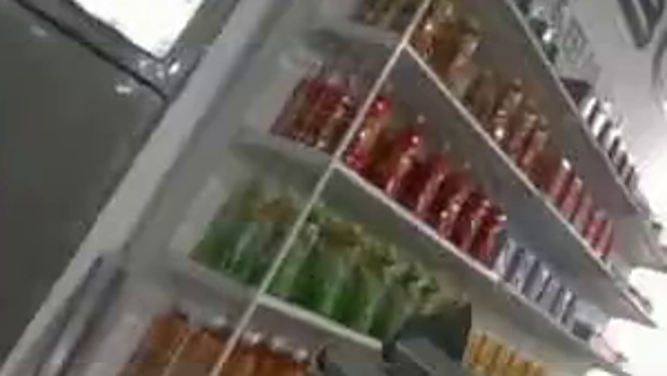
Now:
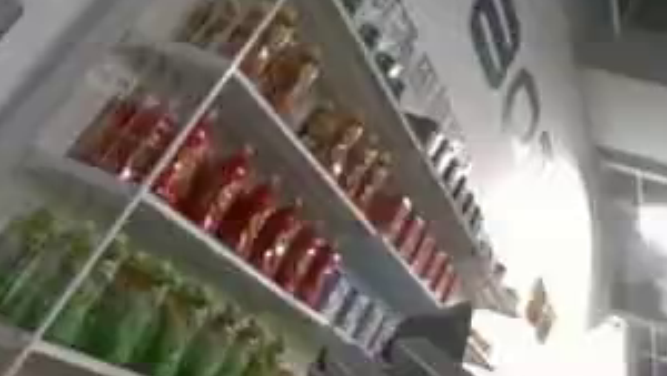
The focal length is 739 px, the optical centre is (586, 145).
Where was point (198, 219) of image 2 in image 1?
[382, 184]
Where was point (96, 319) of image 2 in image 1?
[305, 276]
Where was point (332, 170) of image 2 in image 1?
[496, 135]
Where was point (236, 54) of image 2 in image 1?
[405, 30]
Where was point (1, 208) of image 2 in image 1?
[224, 179]
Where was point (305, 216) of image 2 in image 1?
[474, 180]
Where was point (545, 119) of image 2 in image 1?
out of view
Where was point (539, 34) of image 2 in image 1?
out of view
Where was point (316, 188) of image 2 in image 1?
[483, 153]
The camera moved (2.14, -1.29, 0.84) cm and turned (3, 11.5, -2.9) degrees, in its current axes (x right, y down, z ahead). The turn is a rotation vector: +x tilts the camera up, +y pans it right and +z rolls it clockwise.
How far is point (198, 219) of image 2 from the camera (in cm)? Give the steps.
In image 1: (382, 184)
Lens distortion: small
With the camera's turn undone = (382, 184) rotated by (-3, -11.5, 2.9) degrees = (206, 213)
Shift in x = 206 − 198 = 8 px, too small to triangulate
Depth ≈ 175.5 cm
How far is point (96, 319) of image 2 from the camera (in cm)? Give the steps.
In image 1: (305, 276)
Lens distortion: too large to triangulate
Depth ≈ 153.7 cm
